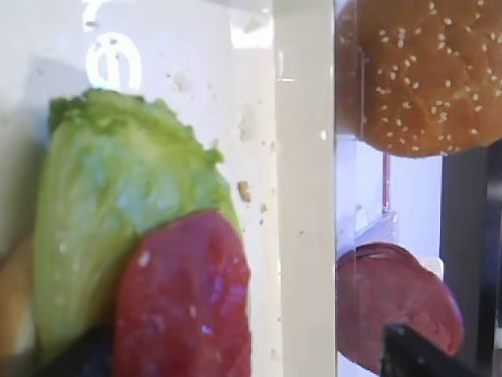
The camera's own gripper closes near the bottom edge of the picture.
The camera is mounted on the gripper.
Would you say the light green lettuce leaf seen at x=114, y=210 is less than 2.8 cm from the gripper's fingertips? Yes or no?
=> No.
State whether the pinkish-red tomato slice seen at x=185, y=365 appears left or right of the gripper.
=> That's left.
